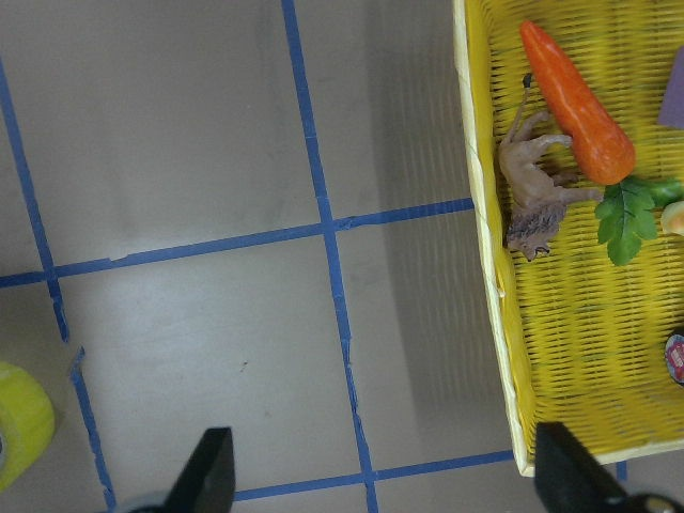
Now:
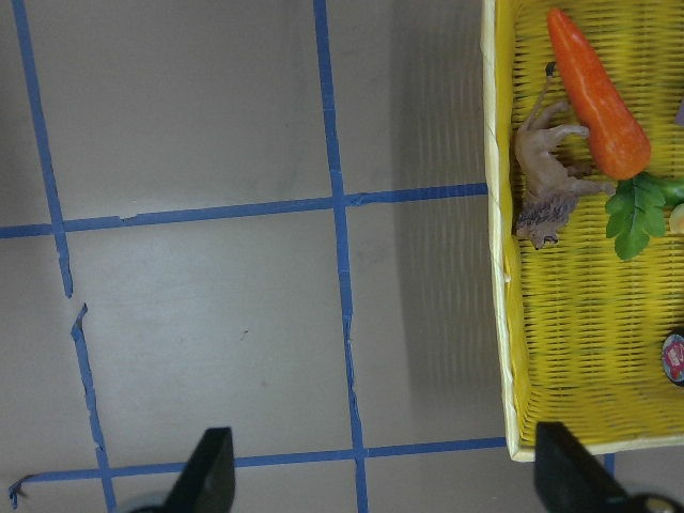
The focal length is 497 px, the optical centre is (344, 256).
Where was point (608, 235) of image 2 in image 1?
[600, 240]
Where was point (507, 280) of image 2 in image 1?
[501, 295]
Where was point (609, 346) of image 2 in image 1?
[611, 351]
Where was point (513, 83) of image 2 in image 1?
[492, 97]
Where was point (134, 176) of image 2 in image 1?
[121, 218]
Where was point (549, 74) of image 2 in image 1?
[527, 85]
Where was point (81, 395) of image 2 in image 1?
[85, 439]
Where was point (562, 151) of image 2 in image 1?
[546, 160]
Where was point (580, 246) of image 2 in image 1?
[574, 253]
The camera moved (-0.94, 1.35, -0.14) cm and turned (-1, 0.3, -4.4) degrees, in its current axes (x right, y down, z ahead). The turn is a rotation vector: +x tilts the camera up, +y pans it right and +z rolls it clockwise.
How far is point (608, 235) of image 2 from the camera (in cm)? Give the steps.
Match in image 1: (600, 240)
Lens distortion: small
With the camera's turn undone = (600, 240) rotated by (1, -0.3, 4.4) degrees = (598, 251)
Disparity in y = 251 - 235 = 16 px
Pixels from centre = 251 - 256 = -5 px
Depth = (focal length × move down - pixels from centre × move ahead) / disparity = (497 × 1.35 - (-5) × (-0.14)) / 16 = (670.95 - 0.7) / 16 = 670.25 / 16 = 41.9 cm
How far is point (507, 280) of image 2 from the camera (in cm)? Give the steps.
Match in image 1: (501, 295)
Lens distortion: small
With the camera's turn undone = (501, 295) rotated by (1, -0.3, 4.4) degrees = (495, 298)
Disparity in y = 298 - 280 = 18 px
Pixels from centre = 298 - 256 = 42 px
Depth = (focal length × move down - pixels from centre × move ahead) / disparity = (497 × 1.35 - 42 × (-0.14)) / 18 = (670.95 - (-5.88)) / 18 = 676.83 / 18 = 37.6 cm
